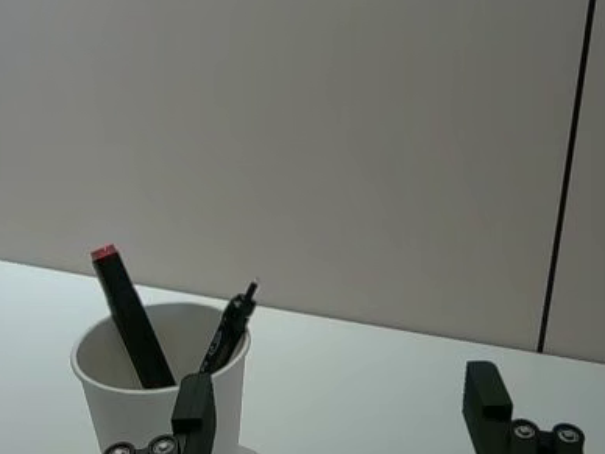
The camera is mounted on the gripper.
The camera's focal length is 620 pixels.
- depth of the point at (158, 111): 55.4 cm.
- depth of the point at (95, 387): 28.9 cm.
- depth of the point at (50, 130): 59.9 cm.
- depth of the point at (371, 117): 49.3 cm.
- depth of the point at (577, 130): 44.4 cm.
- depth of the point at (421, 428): 43.5 cm.
